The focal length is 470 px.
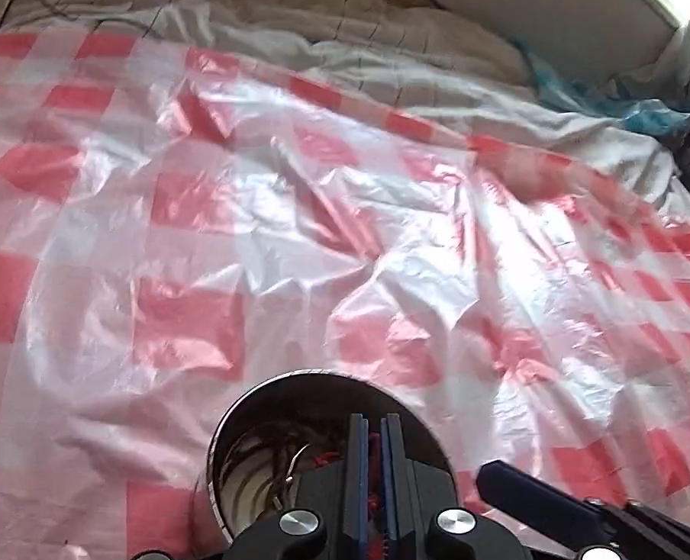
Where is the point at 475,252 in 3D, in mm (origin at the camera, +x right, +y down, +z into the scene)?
(107, -23, 376)

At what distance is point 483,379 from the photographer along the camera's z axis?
10.82 inches

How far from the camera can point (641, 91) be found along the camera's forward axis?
102.6 centimetres

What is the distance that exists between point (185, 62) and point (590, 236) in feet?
1.603

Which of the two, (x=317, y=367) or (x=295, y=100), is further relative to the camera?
(x=295, y=100)

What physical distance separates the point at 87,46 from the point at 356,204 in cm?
31.9

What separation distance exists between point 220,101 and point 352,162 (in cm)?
13.2

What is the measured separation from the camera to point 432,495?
0.288ft

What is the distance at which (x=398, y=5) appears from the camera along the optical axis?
82.0cm

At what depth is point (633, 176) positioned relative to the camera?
719mm

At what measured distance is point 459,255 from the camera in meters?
0.364

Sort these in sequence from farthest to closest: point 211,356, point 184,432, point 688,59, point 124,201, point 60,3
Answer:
1. point 688,59
2. point 60,3
3. point 124,201
4. point 211,356
5. point 184,432

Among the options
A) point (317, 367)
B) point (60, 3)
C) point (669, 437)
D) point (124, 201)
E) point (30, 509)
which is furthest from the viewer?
point (60, 3)

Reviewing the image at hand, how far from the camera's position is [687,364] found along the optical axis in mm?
378

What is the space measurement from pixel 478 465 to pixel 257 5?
67.1cm

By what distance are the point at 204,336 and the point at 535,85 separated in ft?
2.880

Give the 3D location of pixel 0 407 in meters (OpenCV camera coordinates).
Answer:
(-0.140, 0.048, 0.147)

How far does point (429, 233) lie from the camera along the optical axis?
0.373 meters

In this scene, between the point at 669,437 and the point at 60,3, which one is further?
the point at 60,3

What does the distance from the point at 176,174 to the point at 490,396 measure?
0.255 metres

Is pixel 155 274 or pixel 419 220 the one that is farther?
pixel 419 220

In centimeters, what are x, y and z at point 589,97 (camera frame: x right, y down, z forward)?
(63.2, -49.1, 105.1)

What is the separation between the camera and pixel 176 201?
0.292 metres
